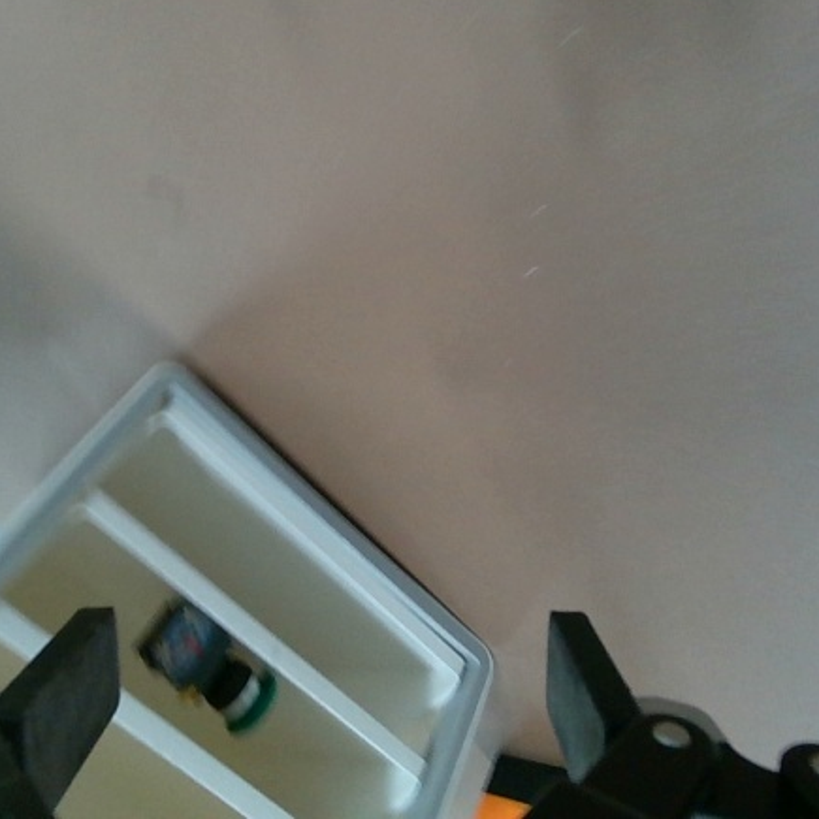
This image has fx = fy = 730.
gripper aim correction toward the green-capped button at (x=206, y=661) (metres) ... 0.09 left; 0.12 down
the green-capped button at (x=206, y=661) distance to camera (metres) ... 0.40
